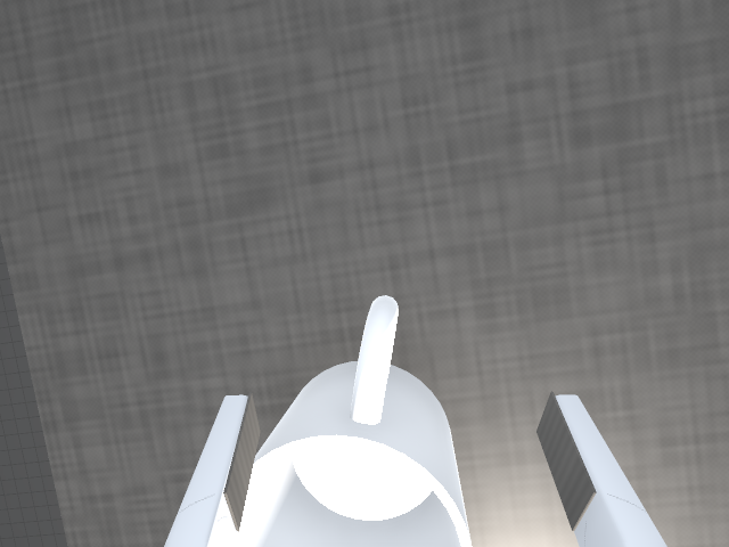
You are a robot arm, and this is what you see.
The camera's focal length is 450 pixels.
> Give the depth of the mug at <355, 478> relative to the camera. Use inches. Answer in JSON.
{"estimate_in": 8.2}
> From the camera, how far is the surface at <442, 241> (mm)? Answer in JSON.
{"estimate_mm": 197}
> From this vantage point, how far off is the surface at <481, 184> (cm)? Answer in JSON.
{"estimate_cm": 19.3}
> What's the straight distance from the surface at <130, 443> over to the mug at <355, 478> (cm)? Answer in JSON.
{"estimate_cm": 11.3}
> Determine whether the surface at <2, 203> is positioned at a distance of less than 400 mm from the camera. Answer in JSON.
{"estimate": true}
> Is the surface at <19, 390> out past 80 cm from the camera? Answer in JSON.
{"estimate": true}
